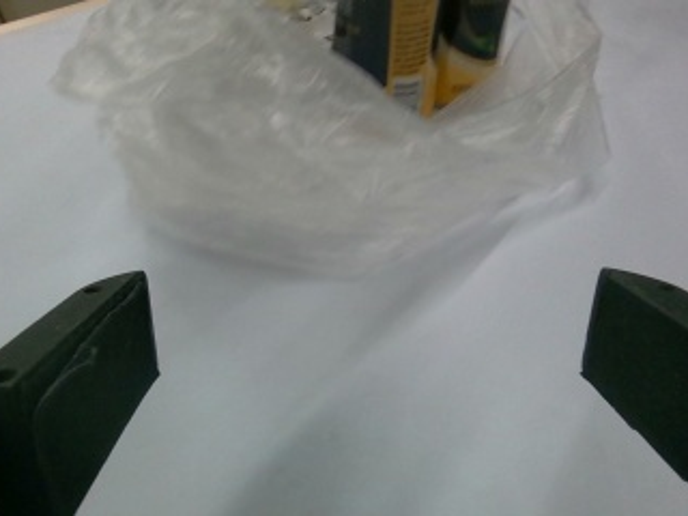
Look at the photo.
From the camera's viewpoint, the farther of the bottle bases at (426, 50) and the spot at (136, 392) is the bottle bases at (426, 50).
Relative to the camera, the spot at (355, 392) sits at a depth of 17.1 cm.
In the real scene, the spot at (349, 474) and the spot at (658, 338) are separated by 10.7 cm, point to point.
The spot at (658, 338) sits 7.7 cm from the camera.
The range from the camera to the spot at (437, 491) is 15.1 cm.
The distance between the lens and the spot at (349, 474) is 15.2 cm.
